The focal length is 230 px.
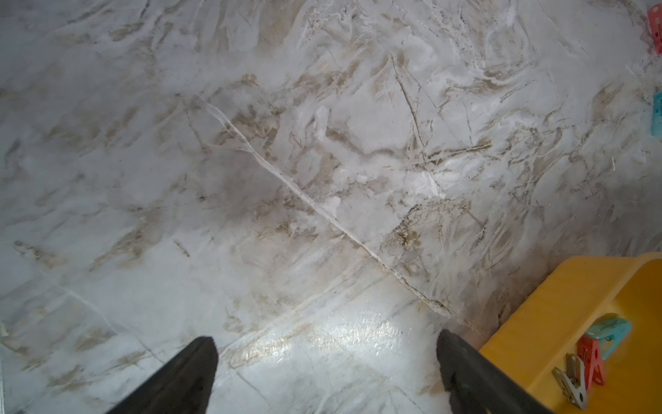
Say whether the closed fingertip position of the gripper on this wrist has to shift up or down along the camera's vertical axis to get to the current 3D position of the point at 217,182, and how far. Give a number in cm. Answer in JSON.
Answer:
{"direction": "up", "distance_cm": 7.7}

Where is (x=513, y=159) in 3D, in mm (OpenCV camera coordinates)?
(205, -59, 255)

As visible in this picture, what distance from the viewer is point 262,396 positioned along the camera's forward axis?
20.3cm

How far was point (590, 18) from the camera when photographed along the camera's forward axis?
27.8cm

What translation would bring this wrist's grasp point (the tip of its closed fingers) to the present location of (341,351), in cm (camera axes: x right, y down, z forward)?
(1.3, 6.7, 12.1)

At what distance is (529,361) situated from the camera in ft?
0.64

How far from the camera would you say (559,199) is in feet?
0.88

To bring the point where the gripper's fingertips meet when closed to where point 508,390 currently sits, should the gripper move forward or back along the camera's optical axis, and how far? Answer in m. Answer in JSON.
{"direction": "back", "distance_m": 0.032}

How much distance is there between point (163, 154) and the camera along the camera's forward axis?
19.0 cm

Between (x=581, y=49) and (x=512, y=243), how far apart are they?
0.767ft

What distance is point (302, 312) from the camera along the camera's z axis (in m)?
0.21

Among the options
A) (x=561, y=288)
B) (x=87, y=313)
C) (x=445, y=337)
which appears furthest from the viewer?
(x=561, y=288)

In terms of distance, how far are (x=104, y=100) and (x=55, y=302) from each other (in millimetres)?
149

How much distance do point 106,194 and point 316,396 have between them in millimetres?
237

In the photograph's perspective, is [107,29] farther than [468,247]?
No

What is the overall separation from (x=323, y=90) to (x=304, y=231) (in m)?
0.12

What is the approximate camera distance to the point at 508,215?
253 millimetres

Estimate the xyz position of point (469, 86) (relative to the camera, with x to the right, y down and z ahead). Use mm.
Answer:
(149, -128, 245)

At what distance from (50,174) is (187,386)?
20.7cm

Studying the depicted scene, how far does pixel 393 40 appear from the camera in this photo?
22.8 centimetres

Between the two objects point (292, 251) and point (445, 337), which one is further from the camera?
point (292, 251)

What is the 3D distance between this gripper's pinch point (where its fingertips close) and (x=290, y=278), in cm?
11.7

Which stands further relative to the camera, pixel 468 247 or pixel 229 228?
pixel 468 247

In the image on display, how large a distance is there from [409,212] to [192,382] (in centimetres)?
20.5

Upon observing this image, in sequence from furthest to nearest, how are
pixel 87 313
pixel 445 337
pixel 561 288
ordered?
pixel 561 288 > pixel 87 313 > pixel 445 337

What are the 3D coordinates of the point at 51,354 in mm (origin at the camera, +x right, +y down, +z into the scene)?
(-208, 97, 175)

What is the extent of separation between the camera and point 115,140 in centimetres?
18.3
